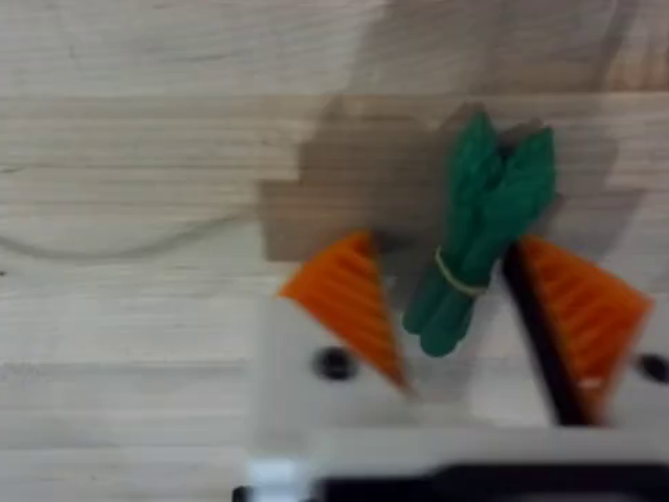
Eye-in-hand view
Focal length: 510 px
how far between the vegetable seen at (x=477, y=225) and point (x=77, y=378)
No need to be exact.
About 8 inches.

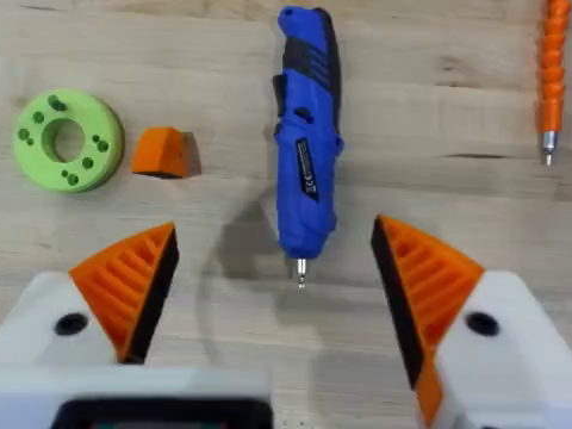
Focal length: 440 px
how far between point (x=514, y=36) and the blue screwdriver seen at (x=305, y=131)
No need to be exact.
About 8 inches.

